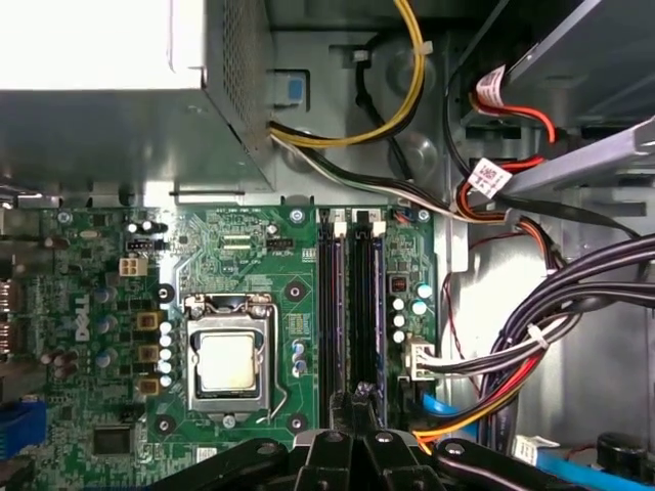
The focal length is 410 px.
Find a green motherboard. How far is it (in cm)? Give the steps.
Position in the image: (113, 311)
Edge pixels: (29, 349), (320, 346)
Apparent span = √((320 − 29)² + (349 − 346)²) = 291 px
Physical span ≈ 16.6 cm
Distance = focal length × physical span / apparent span = 410 × 16.6 / 291 = 23.4 cm
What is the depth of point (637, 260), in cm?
16.0
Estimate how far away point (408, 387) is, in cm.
22.0
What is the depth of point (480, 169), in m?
0.161
